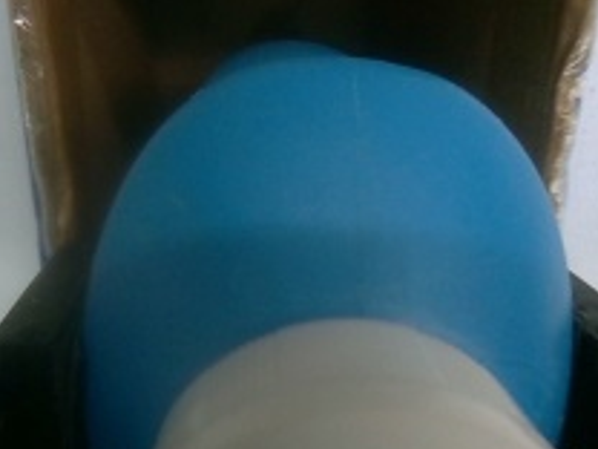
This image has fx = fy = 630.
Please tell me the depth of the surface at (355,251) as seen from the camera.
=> approximately 7.1 cm
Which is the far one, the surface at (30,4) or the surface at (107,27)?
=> the surface at (107,27)
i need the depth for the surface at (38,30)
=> approximately 10.6 cm
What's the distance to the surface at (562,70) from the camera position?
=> approximately 11.7 cm
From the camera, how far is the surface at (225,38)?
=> approximately 26.4 cm
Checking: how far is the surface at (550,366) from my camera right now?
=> approximately 8.1 cm
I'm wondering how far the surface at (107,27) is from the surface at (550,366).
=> approximately 13.4 cm
